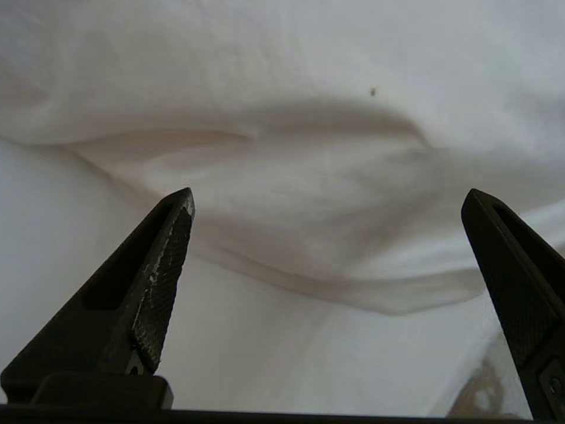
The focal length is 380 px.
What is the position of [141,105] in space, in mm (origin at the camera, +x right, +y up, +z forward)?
(-52, 40, 145)

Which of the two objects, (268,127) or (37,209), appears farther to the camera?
(37,209)

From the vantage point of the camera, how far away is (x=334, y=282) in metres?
0.183

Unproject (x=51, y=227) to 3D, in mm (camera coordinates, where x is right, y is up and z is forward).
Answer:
(-119, -8, 200)

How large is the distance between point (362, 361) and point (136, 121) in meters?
0.152

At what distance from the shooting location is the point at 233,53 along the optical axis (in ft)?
0.423

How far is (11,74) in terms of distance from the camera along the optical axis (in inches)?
6.37

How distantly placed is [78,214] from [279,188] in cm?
11.9

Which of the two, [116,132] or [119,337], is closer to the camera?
[119,337]

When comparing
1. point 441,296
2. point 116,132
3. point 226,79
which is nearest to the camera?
point 226,79

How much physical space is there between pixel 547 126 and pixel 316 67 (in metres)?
0.111

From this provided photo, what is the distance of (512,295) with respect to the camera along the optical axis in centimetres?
9.1

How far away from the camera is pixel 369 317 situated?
193mm

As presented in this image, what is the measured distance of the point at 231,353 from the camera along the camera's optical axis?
0.179m

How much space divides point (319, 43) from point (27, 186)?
0.174m

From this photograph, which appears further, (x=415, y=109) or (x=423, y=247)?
(x=423, y=247)

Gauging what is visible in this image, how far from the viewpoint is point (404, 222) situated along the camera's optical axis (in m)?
0.164

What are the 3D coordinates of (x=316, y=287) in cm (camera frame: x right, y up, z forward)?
(1.7, -3.7, 18.6)

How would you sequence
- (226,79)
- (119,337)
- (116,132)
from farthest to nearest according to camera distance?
(116,132) → (226,79) → (119,337)

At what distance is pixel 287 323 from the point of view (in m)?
0.185

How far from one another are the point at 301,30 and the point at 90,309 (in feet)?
0.342

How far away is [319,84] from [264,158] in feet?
0.113

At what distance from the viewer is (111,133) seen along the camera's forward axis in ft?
0.546
